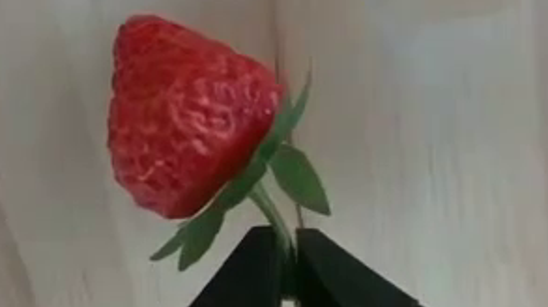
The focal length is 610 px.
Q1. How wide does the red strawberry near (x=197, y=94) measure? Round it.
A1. Around 0.03 metres, I'd say.

